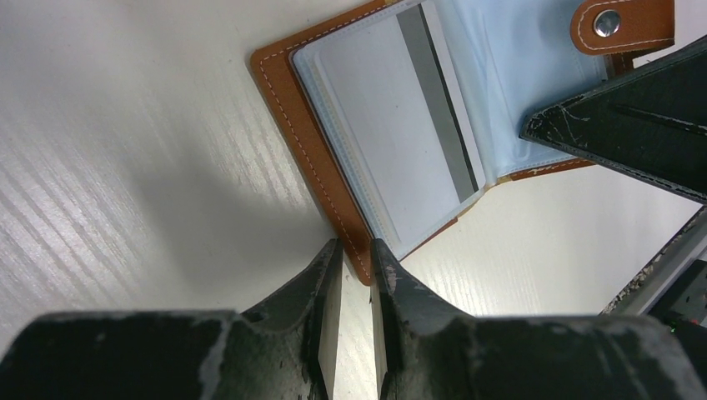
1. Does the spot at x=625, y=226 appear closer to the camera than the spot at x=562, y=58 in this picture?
No.
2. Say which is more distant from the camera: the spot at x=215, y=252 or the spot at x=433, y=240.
The spot at x=433, y=240.
